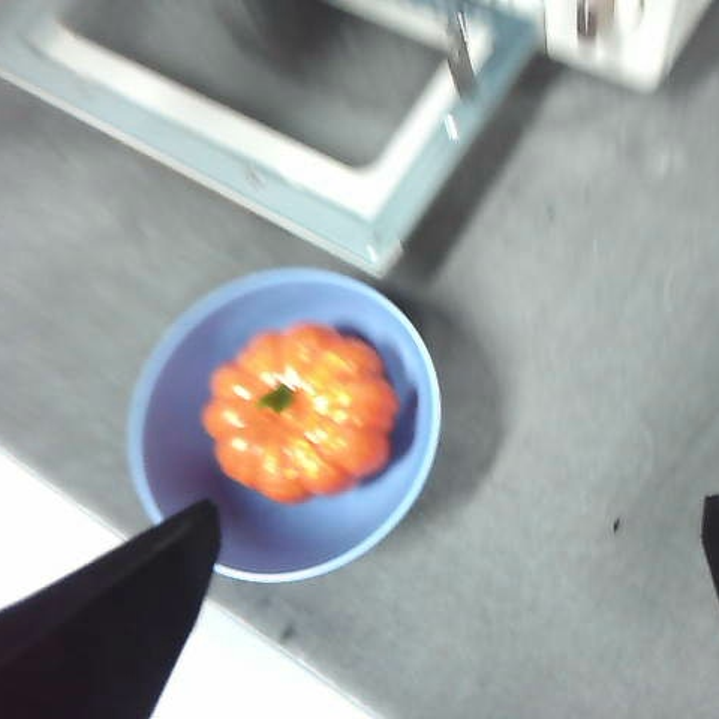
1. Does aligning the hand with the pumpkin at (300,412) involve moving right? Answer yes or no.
no
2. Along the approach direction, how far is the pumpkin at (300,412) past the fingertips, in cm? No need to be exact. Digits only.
16
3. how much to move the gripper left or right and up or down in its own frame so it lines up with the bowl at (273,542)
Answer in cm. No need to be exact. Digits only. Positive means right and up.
[-8, -11]
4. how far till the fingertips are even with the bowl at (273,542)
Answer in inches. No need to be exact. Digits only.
6
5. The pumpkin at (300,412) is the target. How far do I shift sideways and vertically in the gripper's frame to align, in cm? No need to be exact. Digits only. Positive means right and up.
[-7, -5]
